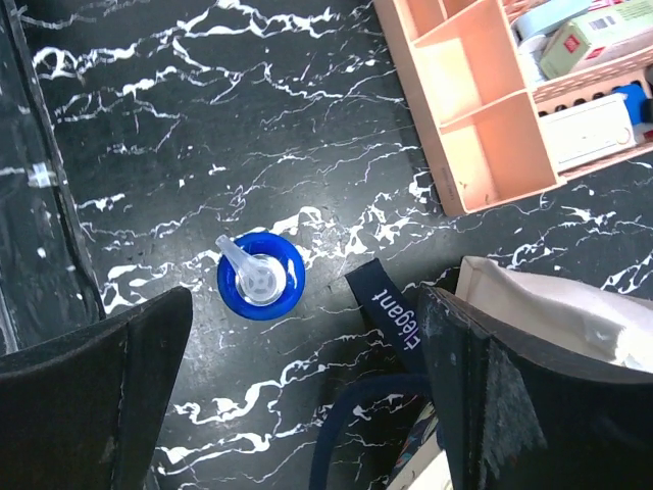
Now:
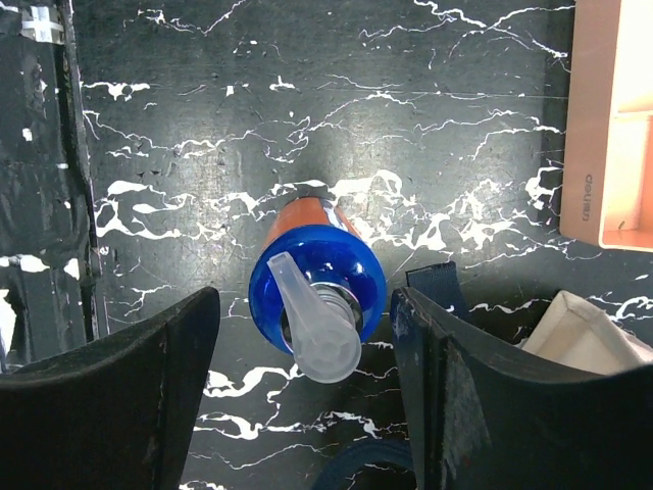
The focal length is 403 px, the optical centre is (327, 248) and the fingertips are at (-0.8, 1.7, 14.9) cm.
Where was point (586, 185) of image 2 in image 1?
[444, 176]
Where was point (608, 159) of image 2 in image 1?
[447, 154]
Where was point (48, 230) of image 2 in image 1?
[67, 320]
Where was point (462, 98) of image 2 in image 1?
[343, 144]
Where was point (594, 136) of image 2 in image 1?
[436, 143]
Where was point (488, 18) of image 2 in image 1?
[342, 91]
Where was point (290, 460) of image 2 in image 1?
[302, 460]
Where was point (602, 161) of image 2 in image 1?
[444, 157]
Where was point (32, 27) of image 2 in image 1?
[35, 178]
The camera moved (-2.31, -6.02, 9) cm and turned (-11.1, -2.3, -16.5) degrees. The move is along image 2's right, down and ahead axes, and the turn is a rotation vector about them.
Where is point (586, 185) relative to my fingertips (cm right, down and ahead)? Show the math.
Same point in image 1: (444, 176)
Lens distortion: small
With the camera's turn undone = (444, 176) rotated by (11.1, 2.3, 16.5) degrees = (496, 133)
Shift in x = 496 - 586 = -90 px
Pixels from centre = 496 - 327 = 169 px
Depth = (focal length × move right - pixels from centre × move ahead) / shift = (403 × (-2.31) - 169 × 9) / (-90) = (-930.93 - 1521) / (-90) = -2451.93 / (-90) = 27.2 cm
Right of the camera ≈ 17.7 cm
Down from the camera ≈ -4.3 cm
Offset = (right, down, depth) - fingertips = (17.7, -4.3, 27.2) - (-0.8, 1.7, 14.9) = (18.5, -6.0, 12.3) cm
Would the fingertips close on that exact spot? no
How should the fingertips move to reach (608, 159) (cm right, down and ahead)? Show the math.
Same point in image 1: (447, 154)
Lens distortion: small
With the camera's turn undone = (447, 154) rotated by (11.1, 2.3, 16.5) degrees = (507, 110)
Shift in x = 507 - 608 = -101 px
Pixels from centre = 507 - 327 = 180 px
Depth = (focal length × move right - pixels from centre × move ahead) / shift = (403 × (-2.31) - 180 × 9) / (-101) = (-930.93 - 1620) / (-101) = -2550.93 / (-101) = 25.3 cm
Right of the camera ≈ 18.0 cm
Down from the camera ≈ -5.6 cm
Offset = (right, down, depth) - fingertips = (18.0, -5.6, 25.3) - (-0.8, 1.7, 14.9) = (18.8, -7.3, 10.4) cm
Would the fingertips close on that exact spot? no
